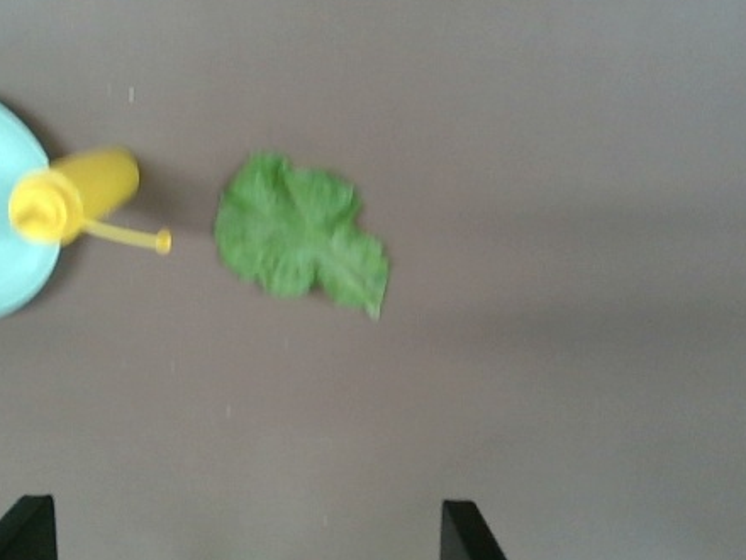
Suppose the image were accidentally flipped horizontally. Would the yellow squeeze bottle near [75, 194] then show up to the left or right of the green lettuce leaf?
Right
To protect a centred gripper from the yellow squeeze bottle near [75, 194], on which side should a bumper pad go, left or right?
Left
